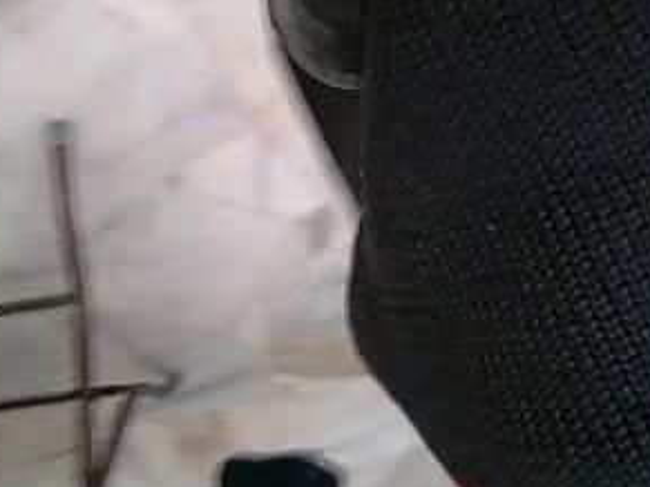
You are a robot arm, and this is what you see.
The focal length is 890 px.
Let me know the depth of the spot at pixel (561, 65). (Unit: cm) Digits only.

5.3

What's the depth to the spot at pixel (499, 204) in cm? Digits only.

5.6

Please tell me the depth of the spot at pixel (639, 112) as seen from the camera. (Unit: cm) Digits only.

5.4

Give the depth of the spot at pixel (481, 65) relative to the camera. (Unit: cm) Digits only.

5.5

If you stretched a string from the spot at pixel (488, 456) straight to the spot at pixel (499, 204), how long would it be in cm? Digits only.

1.9

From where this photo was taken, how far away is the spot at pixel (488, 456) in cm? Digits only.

6.4

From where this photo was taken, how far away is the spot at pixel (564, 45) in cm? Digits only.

5.3

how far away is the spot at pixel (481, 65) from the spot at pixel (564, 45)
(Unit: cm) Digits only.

0.5

